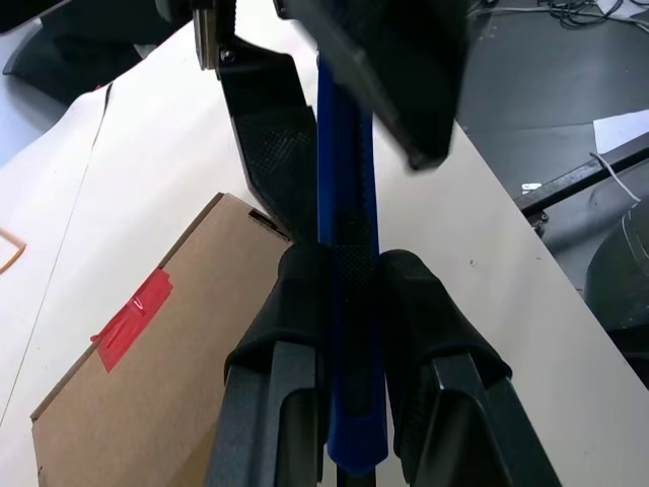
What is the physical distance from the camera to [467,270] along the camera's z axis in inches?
8.37

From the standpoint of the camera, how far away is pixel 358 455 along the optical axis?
0.266 feet

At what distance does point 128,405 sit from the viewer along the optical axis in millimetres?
157

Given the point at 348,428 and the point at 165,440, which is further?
the point at 165,440

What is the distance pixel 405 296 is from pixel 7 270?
61.1 centimetres

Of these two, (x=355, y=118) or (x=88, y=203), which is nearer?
(x=355, y=118)

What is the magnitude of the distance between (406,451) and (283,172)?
3.43 inches

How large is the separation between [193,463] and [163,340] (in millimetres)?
55

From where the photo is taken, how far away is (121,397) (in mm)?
161

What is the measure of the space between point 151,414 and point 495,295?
0.534 feet

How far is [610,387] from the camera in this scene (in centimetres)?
15.5

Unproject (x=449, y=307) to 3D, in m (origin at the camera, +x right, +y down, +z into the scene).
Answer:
(0.022, 0.011, 0.069)

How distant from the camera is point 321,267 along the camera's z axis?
0.085 meters

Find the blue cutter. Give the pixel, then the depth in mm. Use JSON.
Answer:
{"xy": [345, 254], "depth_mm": 94}

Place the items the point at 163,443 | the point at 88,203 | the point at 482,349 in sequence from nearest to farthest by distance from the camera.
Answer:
the point at 482,349, the point at 163,443, the point at 88,203

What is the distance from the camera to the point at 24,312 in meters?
0.424

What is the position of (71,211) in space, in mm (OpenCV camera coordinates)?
(-323, -42, 505)

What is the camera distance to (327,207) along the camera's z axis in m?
0.104
